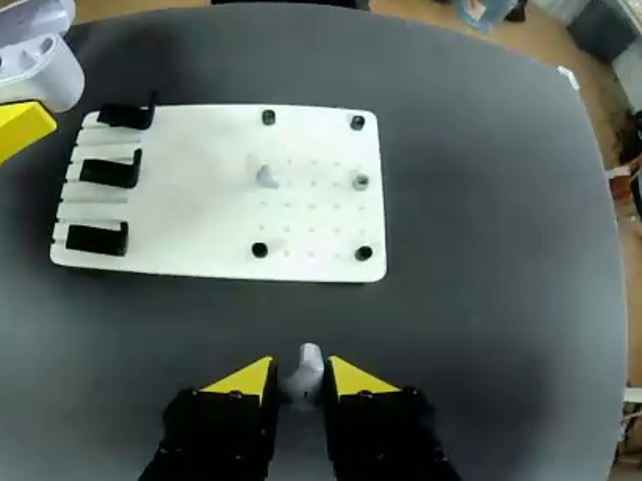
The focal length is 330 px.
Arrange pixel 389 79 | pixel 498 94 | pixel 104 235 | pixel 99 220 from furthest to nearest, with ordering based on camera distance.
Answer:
pixel 498 94, pixel 389 79, pixel 99 220, pixel 104 235

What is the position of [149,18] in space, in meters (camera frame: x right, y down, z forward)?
(-0.221, -0.292, 0.317)

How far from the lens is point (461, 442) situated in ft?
0.78

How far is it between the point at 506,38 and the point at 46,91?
2.22 metres

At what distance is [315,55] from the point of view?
0.32m

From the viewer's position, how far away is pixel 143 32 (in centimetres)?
31.0

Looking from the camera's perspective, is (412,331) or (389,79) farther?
(389,79)

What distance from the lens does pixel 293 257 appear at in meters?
0.26

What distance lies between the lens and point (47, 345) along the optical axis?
0.21m

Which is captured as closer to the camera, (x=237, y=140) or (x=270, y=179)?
(x=270, y=179)

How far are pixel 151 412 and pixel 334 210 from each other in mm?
226

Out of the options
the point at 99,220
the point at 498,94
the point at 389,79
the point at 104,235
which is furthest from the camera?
the point at 498,94

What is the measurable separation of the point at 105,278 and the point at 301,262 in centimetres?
16.8

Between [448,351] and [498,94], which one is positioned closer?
[448,351]

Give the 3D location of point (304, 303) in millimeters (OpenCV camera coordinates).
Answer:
(-13, 48, 254)

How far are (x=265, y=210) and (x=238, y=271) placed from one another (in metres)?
0.05

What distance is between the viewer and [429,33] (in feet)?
1.17

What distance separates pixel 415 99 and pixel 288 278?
0.23 meters

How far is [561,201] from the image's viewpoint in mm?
318

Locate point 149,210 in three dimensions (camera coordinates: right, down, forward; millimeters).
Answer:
(-142, -25, 250)

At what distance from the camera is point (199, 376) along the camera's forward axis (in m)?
0.23

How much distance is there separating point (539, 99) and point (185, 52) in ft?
1.50

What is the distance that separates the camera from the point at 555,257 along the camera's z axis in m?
0.30
